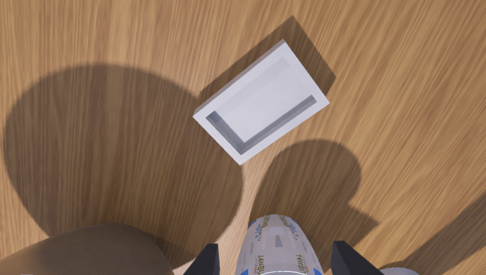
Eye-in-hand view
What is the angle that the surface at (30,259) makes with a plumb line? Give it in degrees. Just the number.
13

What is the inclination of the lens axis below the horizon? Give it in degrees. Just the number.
63

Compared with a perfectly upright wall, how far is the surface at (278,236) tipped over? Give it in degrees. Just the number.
9

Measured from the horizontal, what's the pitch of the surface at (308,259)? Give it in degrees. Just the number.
85

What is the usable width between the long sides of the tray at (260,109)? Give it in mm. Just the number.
53

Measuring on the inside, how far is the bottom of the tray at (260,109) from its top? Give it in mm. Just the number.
10

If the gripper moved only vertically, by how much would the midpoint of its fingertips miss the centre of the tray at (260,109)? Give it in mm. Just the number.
5

